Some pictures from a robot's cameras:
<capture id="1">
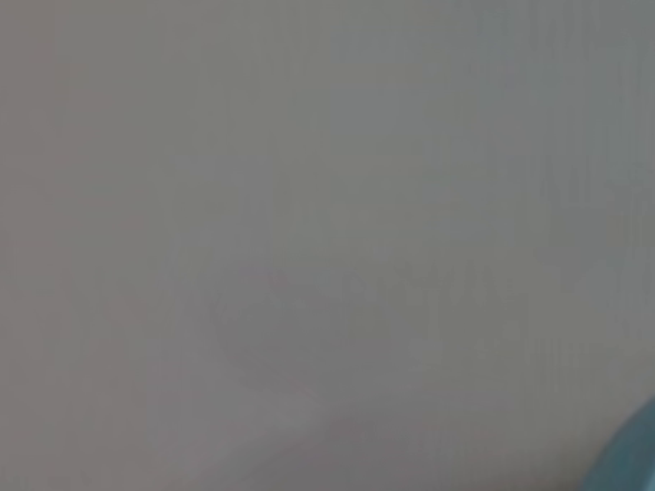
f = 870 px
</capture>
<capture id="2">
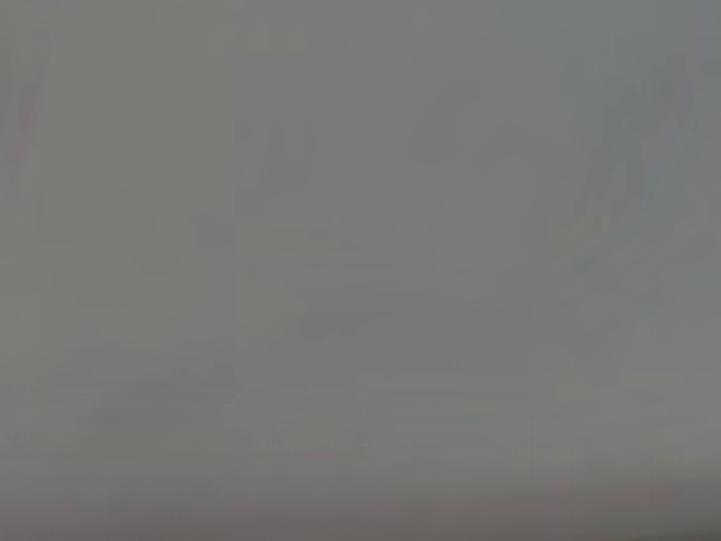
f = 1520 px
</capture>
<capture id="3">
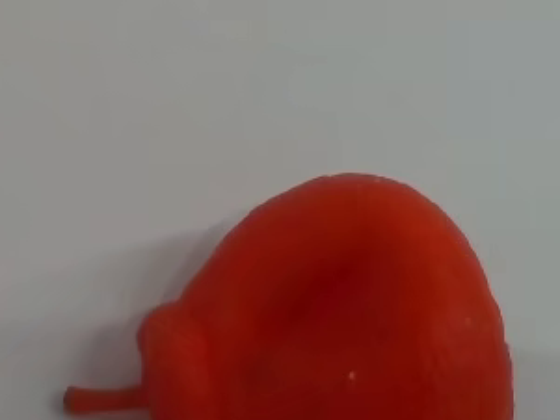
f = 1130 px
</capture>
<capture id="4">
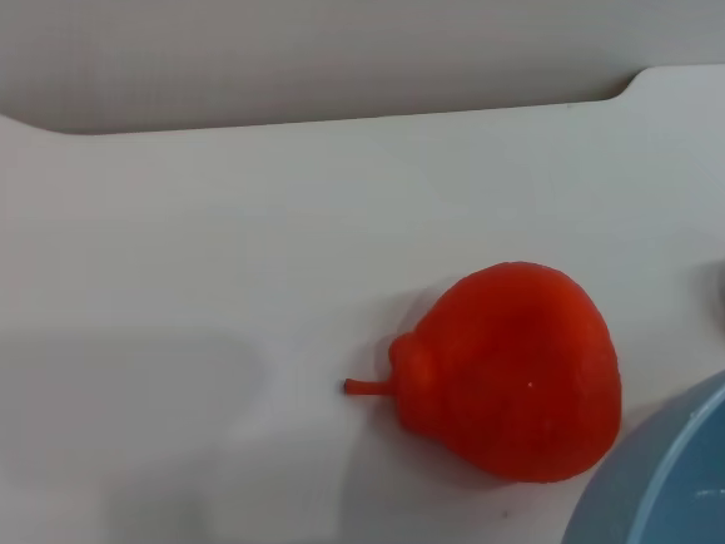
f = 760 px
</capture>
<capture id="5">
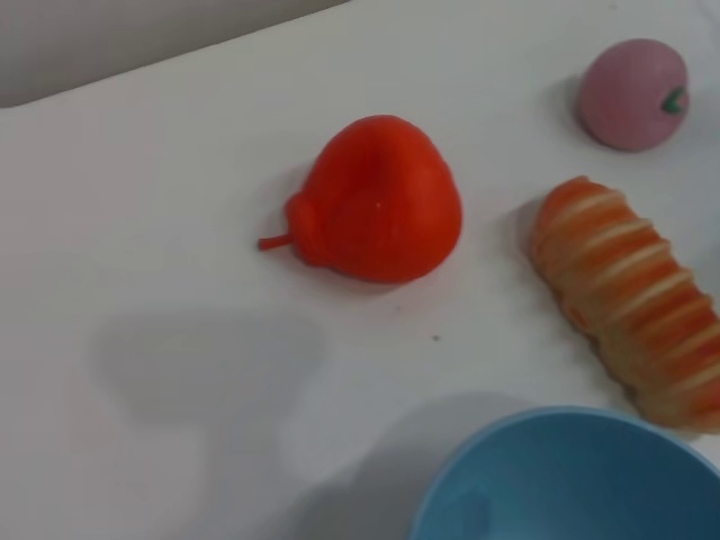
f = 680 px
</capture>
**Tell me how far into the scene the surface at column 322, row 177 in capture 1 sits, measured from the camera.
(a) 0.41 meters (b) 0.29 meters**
b

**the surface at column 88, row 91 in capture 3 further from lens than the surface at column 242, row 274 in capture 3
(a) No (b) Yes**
b

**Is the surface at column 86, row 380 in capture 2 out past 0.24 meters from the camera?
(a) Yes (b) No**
a

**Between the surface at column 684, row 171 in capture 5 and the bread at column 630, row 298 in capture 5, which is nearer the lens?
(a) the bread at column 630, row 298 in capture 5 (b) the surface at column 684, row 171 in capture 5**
a

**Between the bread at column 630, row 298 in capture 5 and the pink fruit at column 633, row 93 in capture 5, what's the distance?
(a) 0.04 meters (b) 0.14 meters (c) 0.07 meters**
b

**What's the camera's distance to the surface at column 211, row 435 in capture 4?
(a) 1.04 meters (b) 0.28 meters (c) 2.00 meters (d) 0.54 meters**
b

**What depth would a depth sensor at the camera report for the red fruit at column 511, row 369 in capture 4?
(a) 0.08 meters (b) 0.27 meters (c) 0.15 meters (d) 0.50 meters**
b

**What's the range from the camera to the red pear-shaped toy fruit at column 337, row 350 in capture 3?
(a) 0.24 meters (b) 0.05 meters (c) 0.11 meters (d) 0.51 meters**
a

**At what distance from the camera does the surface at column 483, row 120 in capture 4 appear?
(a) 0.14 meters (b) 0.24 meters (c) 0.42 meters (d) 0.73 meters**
c

